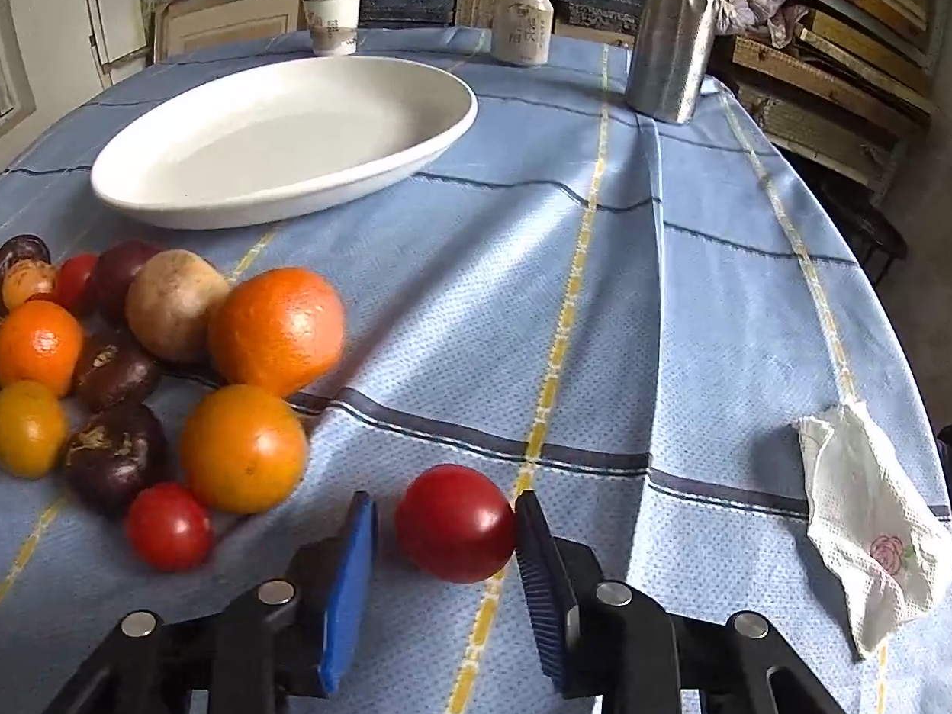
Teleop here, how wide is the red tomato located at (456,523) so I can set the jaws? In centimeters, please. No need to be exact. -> That'd be about 3 centimeters.
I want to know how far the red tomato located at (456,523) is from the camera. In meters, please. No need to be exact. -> Its depth is about 0.11 meters.
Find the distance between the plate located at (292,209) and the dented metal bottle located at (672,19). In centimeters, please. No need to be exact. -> Somewhere around 36 centimeters.
